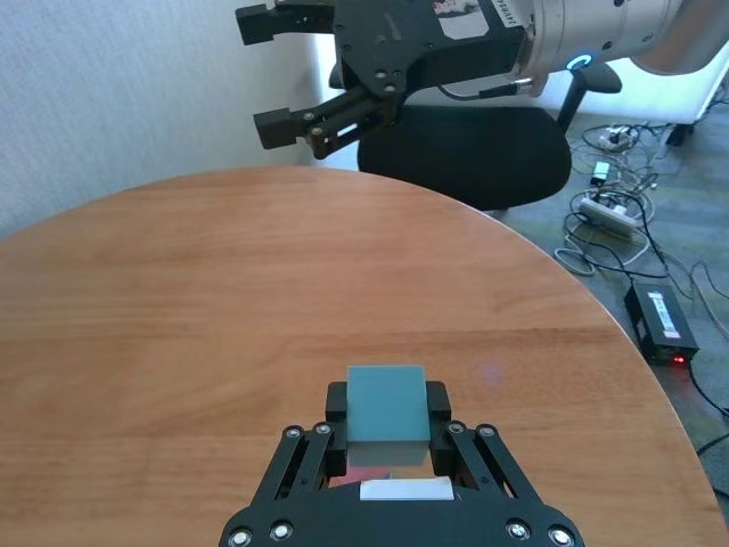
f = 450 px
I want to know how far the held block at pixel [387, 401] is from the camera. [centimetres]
16.2 cm
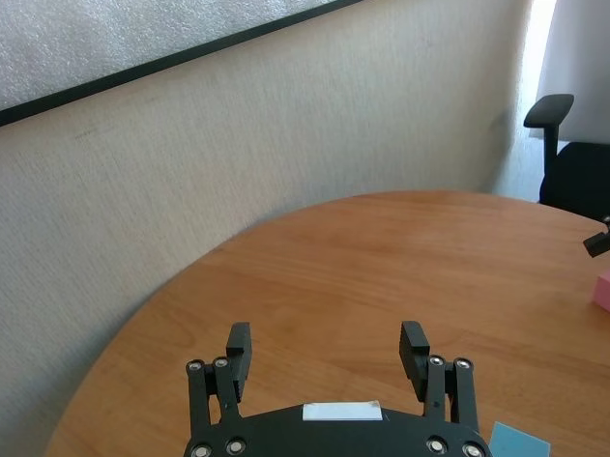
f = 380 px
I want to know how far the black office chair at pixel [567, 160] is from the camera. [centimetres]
114.3 cm
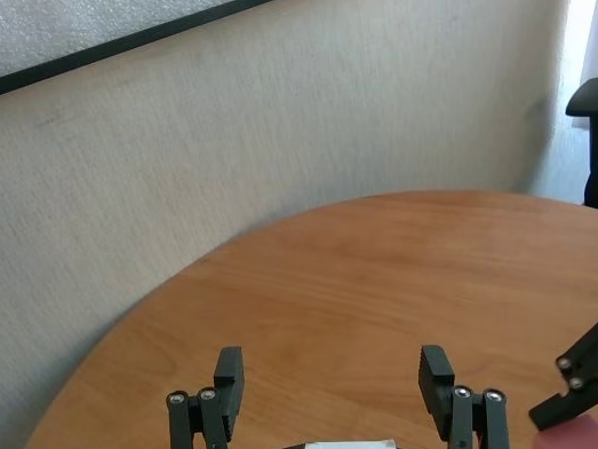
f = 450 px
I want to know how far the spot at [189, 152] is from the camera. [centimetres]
49.3 cm
